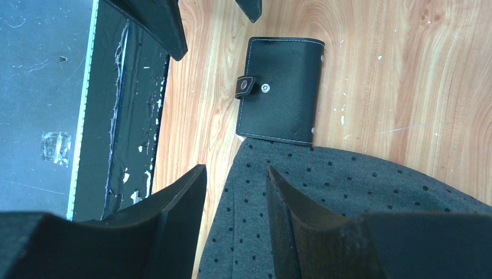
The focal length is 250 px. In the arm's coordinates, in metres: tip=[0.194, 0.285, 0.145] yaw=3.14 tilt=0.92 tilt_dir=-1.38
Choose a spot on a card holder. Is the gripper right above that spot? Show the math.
Card holder: at (277, 86)
Where the gripper would land: (264, 160)
Offset right in the picture: about 0.013 m
Offset up in the picture: about 0.075 m
Picture right, in the arm's axes = (cos(yaw), sin(yaw)) = (cos(3.14), sin(3.14)) = (-1.000, 0.002)
Picture up, in the arm's axes = (-sin(yaw), cos(yaw)) = (-0.002, -1.000)
Move = offset right * picture right + offset up * picture up = 0.013 * (-1.000, 0.002) + 0.075 * (-0.002, -1.000) = (-0.013, -0.075) m
Goal = tip + move = (0.194, 0.285) + (-0.013, -0.075) = (0.181, 0.210) m
Distance to move = sqrt((-0.013)^2 + (-0.075)^2) = 0.076 m
Lined up (within 0.02 m)? 0.076 >= 0.02, so no
